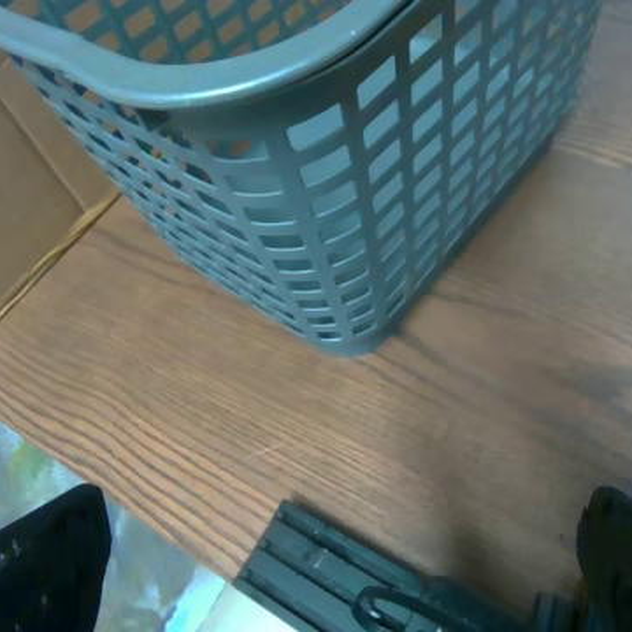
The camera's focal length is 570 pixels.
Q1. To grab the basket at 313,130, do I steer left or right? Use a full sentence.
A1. The side of the gripper that the basket at 313,130 is on is the left.

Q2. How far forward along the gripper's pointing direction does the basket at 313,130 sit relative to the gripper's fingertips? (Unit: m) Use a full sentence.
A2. The gripper's remaining advance to be level with the basket at 313,130 is 0.172 meters.

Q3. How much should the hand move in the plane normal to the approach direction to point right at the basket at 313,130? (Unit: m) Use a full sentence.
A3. Aligning the claw with the basket at 313,130 in the gripper frame takes 0.010 meters left and 0.037 meters up.

